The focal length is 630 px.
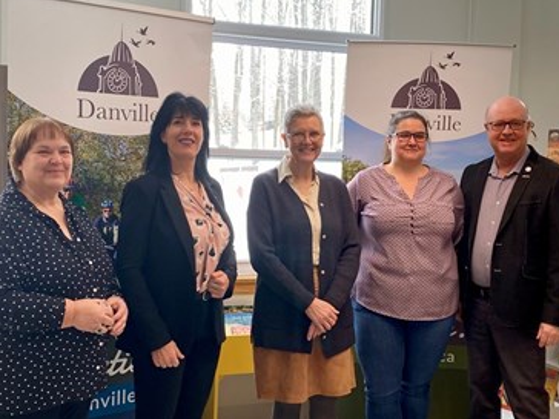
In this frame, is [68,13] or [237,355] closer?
[68,13]

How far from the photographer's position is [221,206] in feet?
7.05

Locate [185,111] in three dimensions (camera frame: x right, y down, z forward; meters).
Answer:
(-0.31, -0.32, 2.01)

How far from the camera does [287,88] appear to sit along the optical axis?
376 cm

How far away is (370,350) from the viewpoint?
7.84 ft

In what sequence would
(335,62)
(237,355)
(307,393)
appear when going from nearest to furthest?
(307,393) < (237,355) < (335,62)

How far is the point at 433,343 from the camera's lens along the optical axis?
93.3 inches

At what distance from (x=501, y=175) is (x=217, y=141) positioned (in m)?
1.75

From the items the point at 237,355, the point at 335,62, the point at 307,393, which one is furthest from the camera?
the point at 335,62

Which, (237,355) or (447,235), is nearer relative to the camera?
(447,235)

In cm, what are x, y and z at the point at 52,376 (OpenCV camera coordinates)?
(-57, 42, 158)

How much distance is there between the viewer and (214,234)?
2.05m

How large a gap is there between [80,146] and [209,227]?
24.8 inches

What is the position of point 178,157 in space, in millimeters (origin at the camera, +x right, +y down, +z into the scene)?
(-329, -171, 2037)

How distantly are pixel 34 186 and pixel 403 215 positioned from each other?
131 centimetres

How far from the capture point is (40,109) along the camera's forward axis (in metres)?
2.19

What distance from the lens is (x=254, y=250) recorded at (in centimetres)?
217

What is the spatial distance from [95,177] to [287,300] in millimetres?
849

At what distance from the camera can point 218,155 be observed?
12.0 ft

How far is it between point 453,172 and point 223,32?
151cm

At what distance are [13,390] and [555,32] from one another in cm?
395

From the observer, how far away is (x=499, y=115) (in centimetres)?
237

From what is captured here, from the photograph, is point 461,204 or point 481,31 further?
point 481,31
